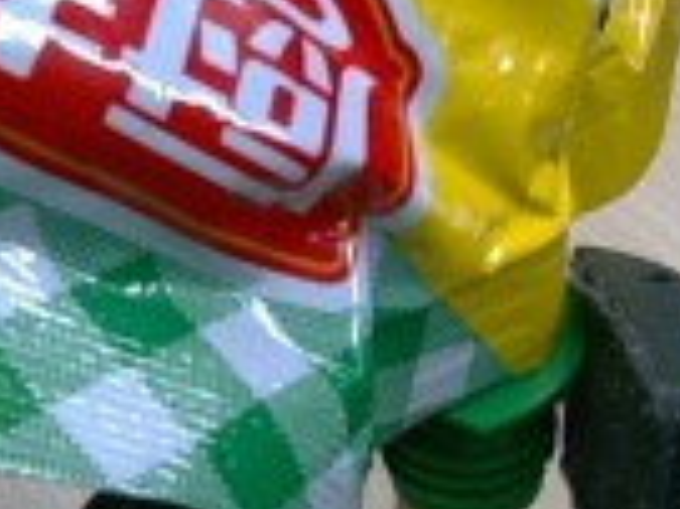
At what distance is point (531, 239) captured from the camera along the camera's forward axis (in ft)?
0.271

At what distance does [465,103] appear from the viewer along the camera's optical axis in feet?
0.253

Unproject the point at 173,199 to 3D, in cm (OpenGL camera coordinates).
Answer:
(-1.0, 0.3, -6.7)

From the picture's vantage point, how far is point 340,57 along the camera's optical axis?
71mm

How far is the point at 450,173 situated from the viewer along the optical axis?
0.078 metres

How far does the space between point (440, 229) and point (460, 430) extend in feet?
0.073

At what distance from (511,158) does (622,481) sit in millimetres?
27

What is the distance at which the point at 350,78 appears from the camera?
0.232 ft

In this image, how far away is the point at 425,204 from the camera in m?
0.076

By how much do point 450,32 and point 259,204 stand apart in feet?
0.062

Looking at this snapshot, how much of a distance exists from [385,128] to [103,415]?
0.025 meters

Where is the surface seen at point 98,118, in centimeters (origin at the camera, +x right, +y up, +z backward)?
(-1.3, 0.8, -6.2)

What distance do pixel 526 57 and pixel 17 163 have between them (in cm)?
3.7

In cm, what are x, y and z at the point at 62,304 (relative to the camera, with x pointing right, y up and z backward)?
(-1.6, -0.3, -6.5)

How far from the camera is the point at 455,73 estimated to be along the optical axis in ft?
0.251

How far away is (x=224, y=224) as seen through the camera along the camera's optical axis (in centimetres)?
6.9

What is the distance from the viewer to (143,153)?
6.4 cm
